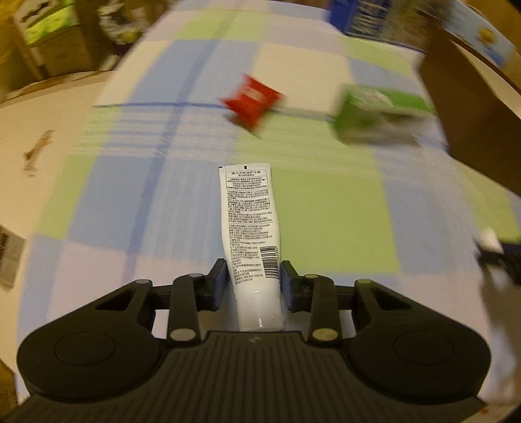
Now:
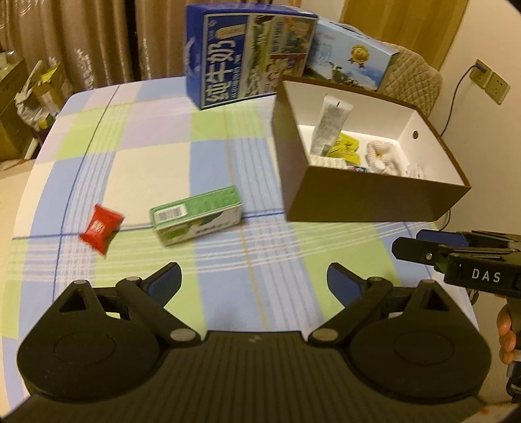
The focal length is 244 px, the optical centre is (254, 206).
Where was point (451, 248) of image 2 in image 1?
moved
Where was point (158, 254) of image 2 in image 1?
[334, 148]
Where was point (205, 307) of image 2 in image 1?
[394, 224]
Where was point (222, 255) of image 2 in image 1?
[404, 169]
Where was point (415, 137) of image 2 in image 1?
out of view
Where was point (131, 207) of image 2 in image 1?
[291, 92]
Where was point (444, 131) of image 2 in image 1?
out of view
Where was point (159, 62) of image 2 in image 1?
hidden
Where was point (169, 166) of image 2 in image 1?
[330, 69]
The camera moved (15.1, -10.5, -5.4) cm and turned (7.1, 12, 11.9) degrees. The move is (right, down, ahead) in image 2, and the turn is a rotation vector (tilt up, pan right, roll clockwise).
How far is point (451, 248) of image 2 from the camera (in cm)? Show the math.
Match in image 1: it moved, so can't triangulate
Depth by eye ≈ 13.6 cm
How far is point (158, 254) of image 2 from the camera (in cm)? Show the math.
Match in image 1: (334, 148)
Lens distortion: too large to triangulate
Depth by eye ≈ 31.0 cm
